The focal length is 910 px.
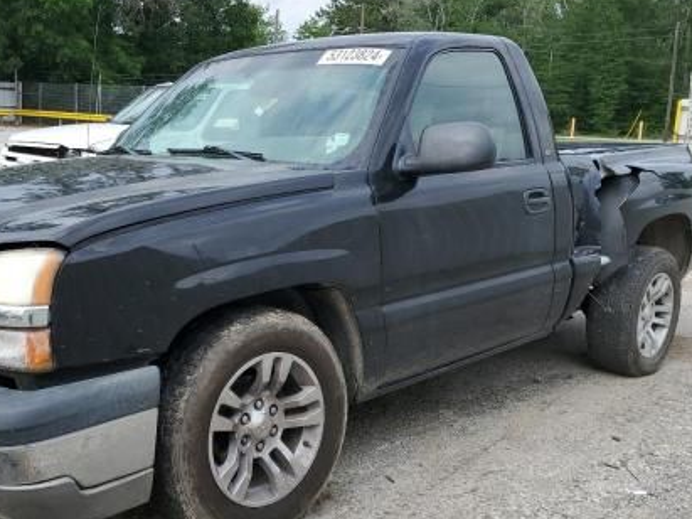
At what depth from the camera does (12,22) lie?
48.8 meters

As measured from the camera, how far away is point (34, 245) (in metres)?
2.62

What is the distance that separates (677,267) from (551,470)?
2156mm

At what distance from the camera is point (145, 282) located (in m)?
2.76

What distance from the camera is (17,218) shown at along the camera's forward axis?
276 cm

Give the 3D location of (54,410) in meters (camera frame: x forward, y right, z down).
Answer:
(2.54, -0.84, 0.43)

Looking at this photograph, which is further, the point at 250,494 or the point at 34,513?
the point at 250,494

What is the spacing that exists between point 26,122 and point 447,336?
4476 centimetres

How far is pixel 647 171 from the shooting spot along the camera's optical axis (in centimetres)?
554

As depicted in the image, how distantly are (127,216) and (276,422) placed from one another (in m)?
0.92

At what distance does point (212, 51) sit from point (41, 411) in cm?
5771

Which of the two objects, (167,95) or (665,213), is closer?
(167,95)

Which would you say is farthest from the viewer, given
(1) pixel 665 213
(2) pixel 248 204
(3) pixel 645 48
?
(3) pixel 645 48

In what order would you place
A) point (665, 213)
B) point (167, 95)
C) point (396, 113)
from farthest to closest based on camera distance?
point (665, 213) > point (167, 95) > point (396, 113)

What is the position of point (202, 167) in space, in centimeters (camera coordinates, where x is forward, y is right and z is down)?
(355, -56, -36)

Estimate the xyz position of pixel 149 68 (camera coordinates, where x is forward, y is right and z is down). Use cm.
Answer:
(5675, -1235, -1197)

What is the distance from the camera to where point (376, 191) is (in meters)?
3.56

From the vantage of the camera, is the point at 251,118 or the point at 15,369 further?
the point at 251,118

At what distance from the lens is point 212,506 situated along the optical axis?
9.79 feet

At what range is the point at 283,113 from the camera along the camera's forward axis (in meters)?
3.94

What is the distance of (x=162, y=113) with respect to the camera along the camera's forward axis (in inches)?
178

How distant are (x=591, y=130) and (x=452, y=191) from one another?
2426 inches

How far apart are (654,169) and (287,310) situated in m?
3.17
